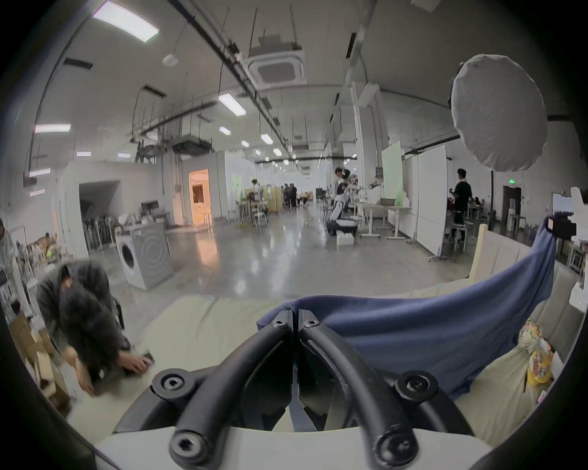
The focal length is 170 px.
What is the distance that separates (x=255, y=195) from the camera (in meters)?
6.016

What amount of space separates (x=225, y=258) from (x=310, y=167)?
5.377 meters

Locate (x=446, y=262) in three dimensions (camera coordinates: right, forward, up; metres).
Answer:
(2.351, 2.006, -0.421)

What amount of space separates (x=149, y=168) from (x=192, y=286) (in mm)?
6617

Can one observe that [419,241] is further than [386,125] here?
No

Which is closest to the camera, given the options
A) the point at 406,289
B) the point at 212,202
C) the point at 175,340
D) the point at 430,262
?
the point at 175,340

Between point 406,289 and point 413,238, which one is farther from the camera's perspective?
point 413,238

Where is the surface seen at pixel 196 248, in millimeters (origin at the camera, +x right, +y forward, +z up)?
(-2208, 3527, -295)

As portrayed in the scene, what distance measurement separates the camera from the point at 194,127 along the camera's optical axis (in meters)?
5.202

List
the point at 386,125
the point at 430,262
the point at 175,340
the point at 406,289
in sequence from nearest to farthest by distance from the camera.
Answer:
the point at 175,340
the point at 406,289
the point at 430,262
the point at 386,125

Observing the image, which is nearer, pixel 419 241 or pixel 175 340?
pixel 175 340

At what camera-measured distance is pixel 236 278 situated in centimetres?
220.5

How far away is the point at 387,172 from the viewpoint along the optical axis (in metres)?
3.704

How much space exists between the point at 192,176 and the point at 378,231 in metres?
7.192

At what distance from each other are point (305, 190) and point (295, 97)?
3.934 m

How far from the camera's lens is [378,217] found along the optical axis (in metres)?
5.086

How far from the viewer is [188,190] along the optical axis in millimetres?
6295

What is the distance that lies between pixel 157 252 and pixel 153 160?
6.382 meters

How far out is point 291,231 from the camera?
15.180 ft

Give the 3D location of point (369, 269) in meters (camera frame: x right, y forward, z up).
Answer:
(1.026, 2.205, -0.458)

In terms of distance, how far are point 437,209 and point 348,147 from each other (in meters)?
5.314

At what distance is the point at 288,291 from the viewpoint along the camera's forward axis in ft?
6.083

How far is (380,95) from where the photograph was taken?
4.345 metres
